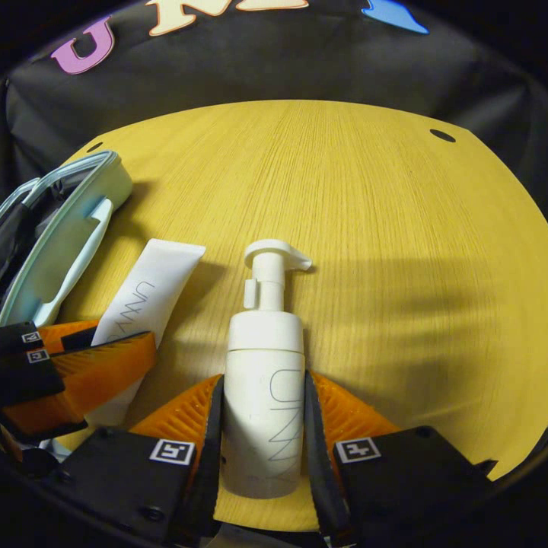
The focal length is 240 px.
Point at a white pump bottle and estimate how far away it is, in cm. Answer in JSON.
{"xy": [266, 373], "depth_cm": 11.6}
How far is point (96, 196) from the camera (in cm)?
21.3
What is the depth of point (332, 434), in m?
0.078
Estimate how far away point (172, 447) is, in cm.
6.0
